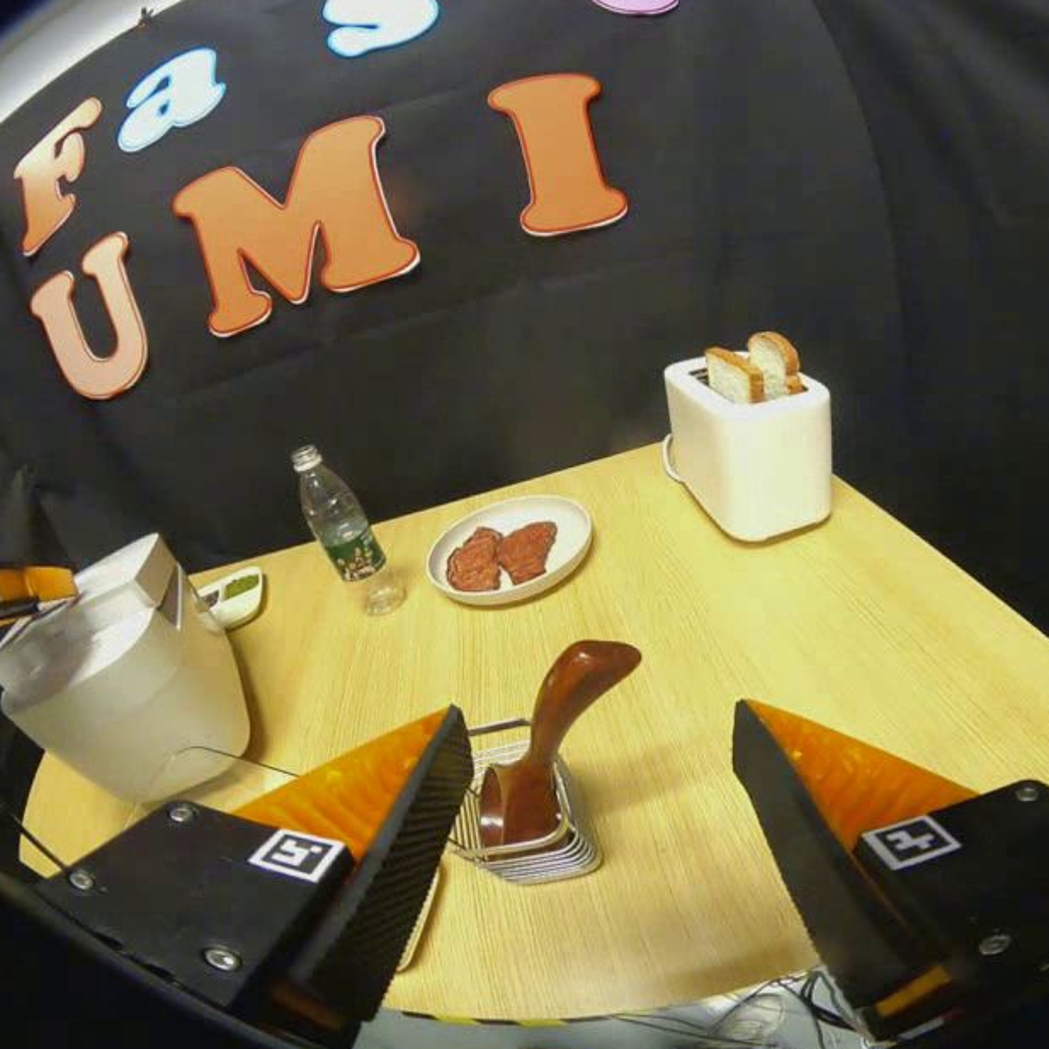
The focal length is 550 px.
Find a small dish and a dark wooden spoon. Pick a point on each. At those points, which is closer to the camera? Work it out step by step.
Small dish: pixel (505, 515), depth ~ 72.8 cm
Dark wooden spoon: pixel (595, 663), depth ~ 20.1 cm
Compare the depths: 20.1 < 72.8
Closer to the camera: dark wooden spoon
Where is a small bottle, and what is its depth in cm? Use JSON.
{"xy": [339, 524], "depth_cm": 54.5}
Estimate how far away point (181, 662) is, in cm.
34.5
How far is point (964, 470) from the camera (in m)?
0.801
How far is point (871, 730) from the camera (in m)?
0.308
